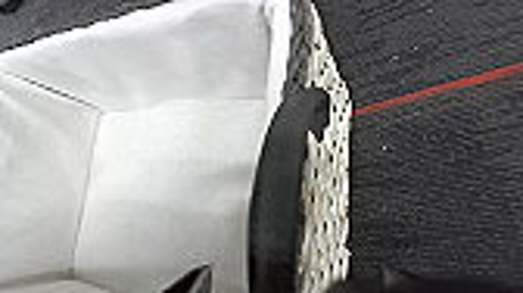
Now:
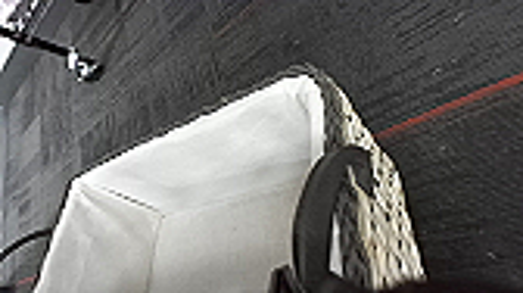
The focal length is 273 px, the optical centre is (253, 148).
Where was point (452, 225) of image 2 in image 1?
[379, 239]
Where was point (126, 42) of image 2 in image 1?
out of view
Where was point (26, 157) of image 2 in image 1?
out of view
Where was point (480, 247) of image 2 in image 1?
[405, 268]
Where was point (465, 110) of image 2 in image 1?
[415, 107]
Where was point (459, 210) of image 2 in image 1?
[389, 222]
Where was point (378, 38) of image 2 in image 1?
[338, 12]
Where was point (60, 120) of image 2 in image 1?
out of view
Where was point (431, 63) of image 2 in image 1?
[388, 49]
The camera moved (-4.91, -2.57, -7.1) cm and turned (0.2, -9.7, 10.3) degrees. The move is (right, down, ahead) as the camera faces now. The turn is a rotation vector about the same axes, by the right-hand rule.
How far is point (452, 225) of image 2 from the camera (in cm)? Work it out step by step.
Same point in image 1: (379, 239)
Lens distortion: small
Without the rotation = (379, 239) rotated by (-0.2, 9.7, -10.3) degrees = (457, 219)
Disparity in y = 219 - 225 = -6 px, too small to triangulate
Depth by eye ≈ 29.4 cm
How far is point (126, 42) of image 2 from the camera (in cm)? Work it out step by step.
Same point in image 1: out of view, so can't triangulate
Depth by eye ≈ 77.8 cm
